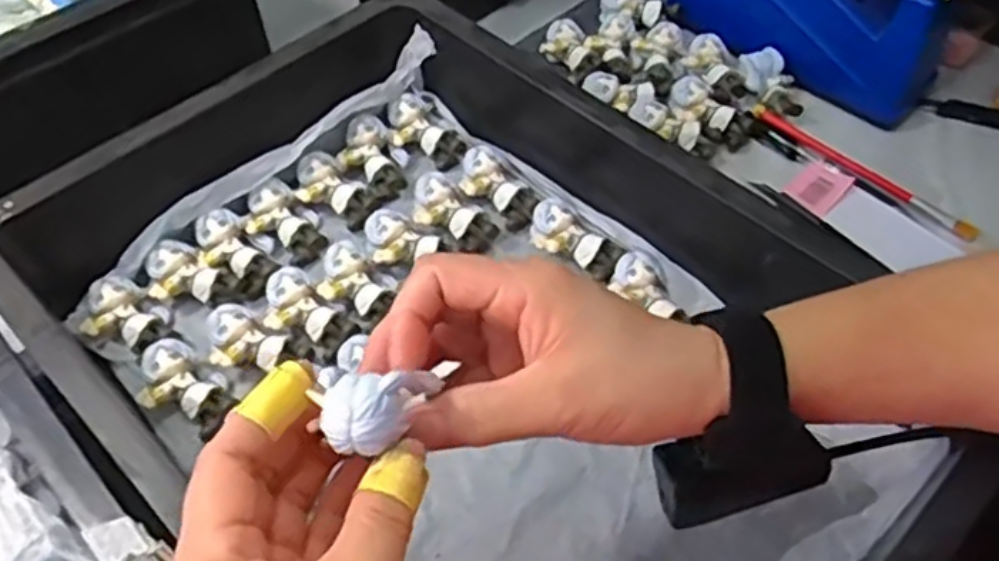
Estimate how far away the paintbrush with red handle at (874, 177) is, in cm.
56.2
